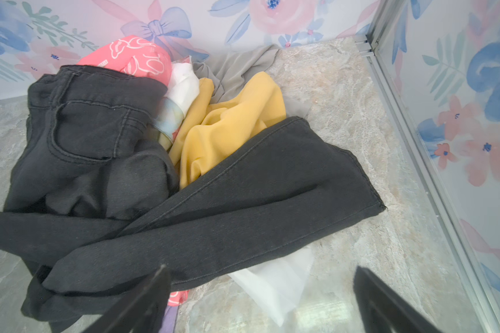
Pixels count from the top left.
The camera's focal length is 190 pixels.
Does dragging the coral-pink cloth at 131,55 rightward take it away from the middle of the image?
no
To get rid of the part of the lilac garment at 171,321 with a single half-width crop, which side should I cut away, left or right?
left
